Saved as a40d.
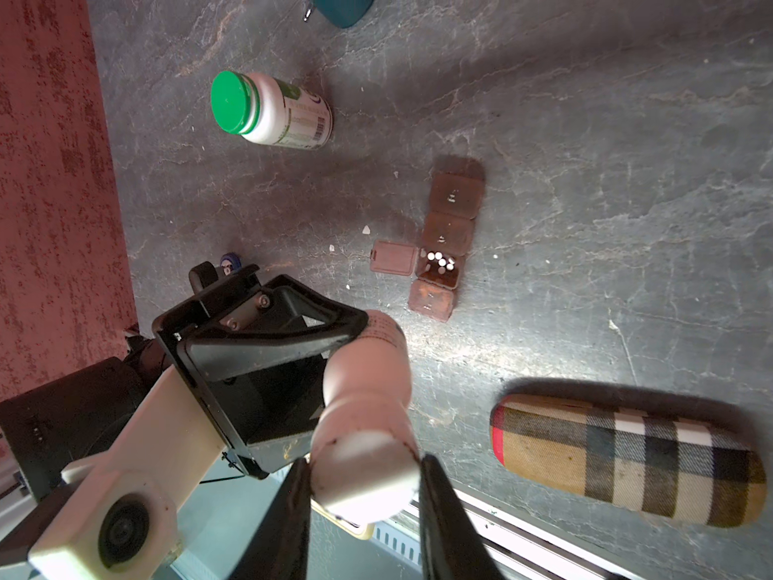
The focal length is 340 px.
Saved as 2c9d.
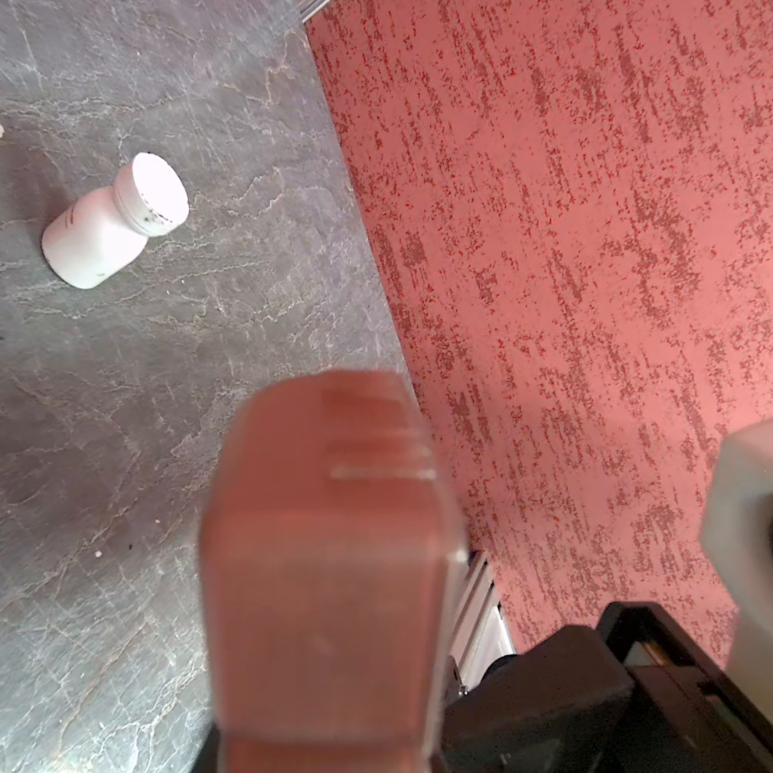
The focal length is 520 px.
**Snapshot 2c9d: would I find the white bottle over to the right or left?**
left

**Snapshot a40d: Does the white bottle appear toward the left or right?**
left

